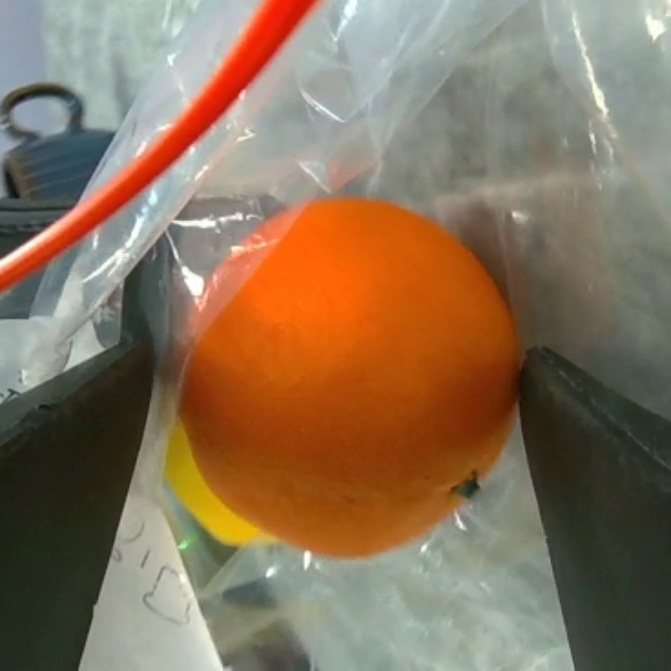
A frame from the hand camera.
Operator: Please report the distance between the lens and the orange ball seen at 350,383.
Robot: about 13.1 cm
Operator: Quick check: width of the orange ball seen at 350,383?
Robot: about 6.5 cm
